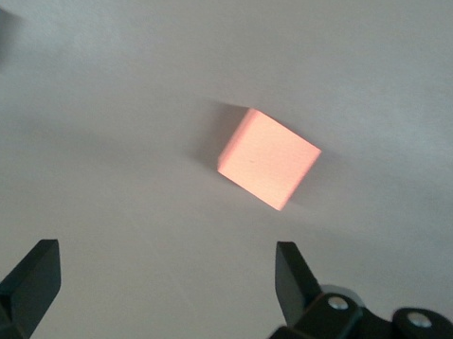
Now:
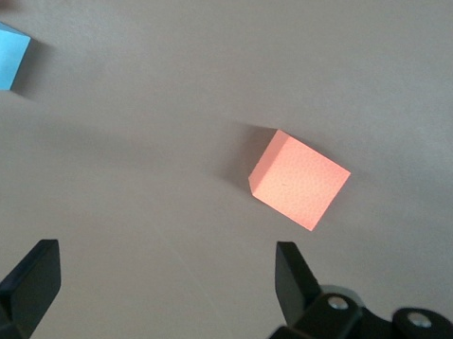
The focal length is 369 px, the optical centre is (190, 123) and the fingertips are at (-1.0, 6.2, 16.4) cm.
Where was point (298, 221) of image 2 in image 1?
[265, 199]
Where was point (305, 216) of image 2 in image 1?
[273, 194]
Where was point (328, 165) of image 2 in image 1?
[297, 141]
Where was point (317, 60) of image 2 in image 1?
[292, 37]
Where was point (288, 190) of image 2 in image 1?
[256, 167]
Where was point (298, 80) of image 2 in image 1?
[273, 58]
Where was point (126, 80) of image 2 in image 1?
[96, 53]
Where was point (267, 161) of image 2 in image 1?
[238, 139]
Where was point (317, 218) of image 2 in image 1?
[285, 197]
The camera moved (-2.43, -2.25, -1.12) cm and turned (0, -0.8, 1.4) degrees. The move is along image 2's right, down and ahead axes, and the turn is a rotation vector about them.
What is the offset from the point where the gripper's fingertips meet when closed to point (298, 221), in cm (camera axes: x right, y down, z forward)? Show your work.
Match in image 1: (265, 199)
Lens distortion: small
Corrected for the turn = (265, 199) rotated by (0, 0.8, -1.4) degrees = (272, 197)
Shift in x = 272 - 298 = -26 px
Pixels from centre = 272 - 190 = 82 px
Depth = (focal length · move right - pixels from centre · move ahead) / shift = (369 · (-2.43) - 82 · (-1.12)) / (-26) = (-896.67 - (-91.84)) / (-26) = -804.83 / (-26) = 31.0 cm
Right of the camera = (x - centre x) · depth / focal length = (298 - 190) · 31.0 / 369 = 9.1 cm
Down from the camera = (y - centre y) · depth / focal length = (221 - 123) · 31.0 / 369 = 8.2 cm
Offset = (right, down, depth) - fingertips = (9.1, 8.2, 31.0) - (-1.0, 6.2, 16.4) = (10.1, 2.0, 14.6) cm
Is that point where the fingertips would close? no
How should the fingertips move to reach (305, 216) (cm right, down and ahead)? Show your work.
Match in image 1: (273, 194)
Lens distortion: small
Corrected for the turn = (273, 194) rotated by (0, 0.8, -1.4) degrees = (280, 192)
Shift in x = 280 - 305 = -25 px
Pixels from centre = 280 - 190 = 90 px
Depth = (focal length · move right - pixels from centre · move ahead) / shift = (369 · (-2.43) - 90 · (-1.12)) / (-25) = (-896.67 - (-100.8)) / (-25) = -795.87 / (-25) = 31.8 cm
Right of the camera = (x - centre x) · depth / focal length = (305 - 190) · 31.8 / 369 = 9.9 cm
Down from the camera = (y - centre y) · depth / focal length = (216 - 123) · 31.8 / 369 = 8.0 cm
Offset = (right, down, depth) - fingertips = (9.9, 8.0, 31.8) - (-1.0, 6.2, 16.4) = (10.9, 1.8, 15.4) cm
Is that point where the fingertips would close? no
